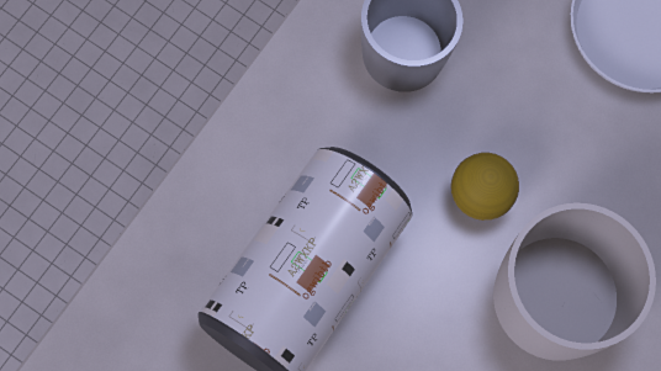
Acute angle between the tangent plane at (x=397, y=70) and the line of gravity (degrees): 3°
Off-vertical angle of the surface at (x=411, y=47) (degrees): 90°
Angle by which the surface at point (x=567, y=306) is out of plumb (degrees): 90°
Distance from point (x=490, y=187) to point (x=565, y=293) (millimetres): 79 millimeters
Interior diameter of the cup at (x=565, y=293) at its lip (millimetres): 74 millimeters
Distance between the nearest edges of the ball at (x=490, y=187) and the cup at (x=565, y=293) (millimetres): 17 millimeters
